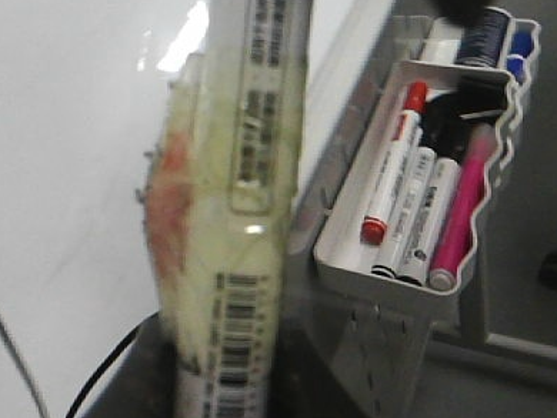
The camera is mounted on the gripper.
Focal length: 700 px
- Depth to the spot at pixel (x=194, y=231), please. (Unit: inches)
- 4.1 inches
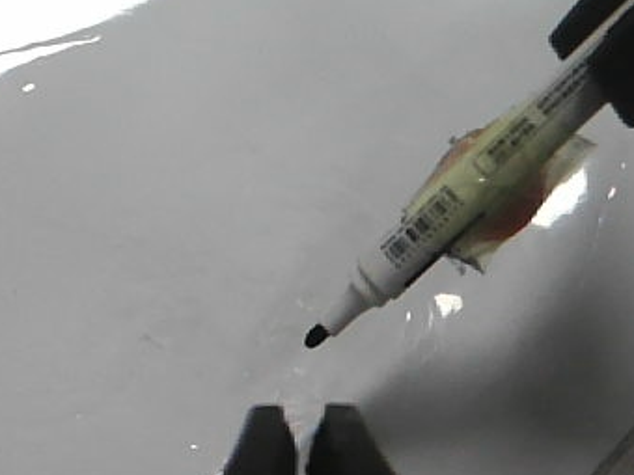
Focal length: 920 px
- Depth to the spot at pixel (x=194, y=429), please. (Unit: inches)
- 10.6 inches
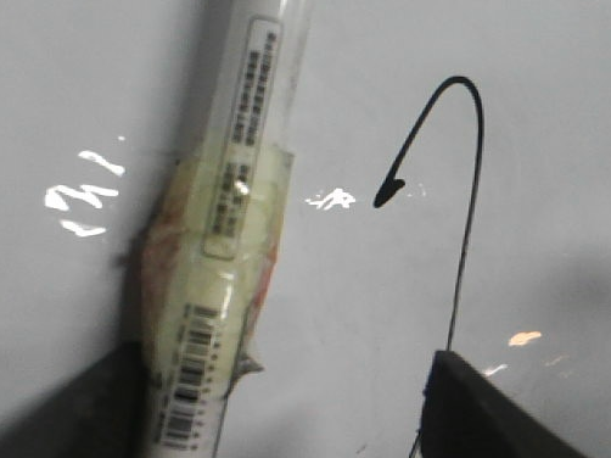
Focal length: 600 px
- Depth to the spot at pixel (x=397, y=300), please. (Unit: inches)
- 6.8 inches
